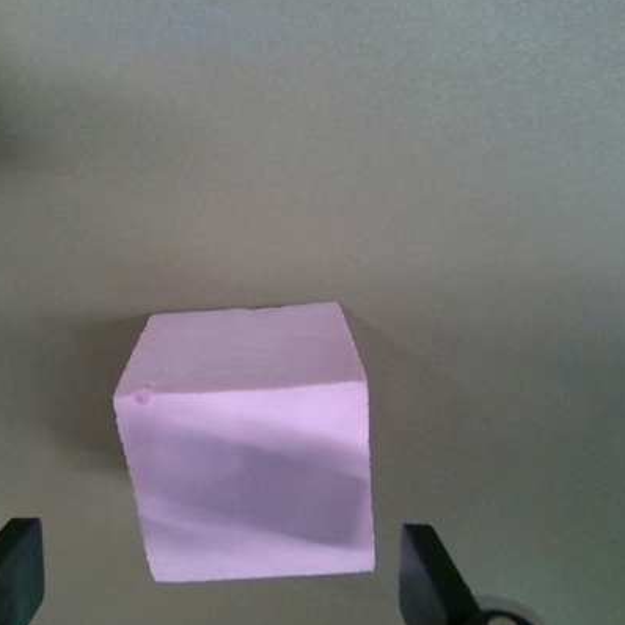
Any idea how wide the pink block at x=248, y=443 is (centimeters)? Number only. 6.2
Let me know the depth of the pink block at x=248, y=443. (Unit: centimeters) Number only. 15.0
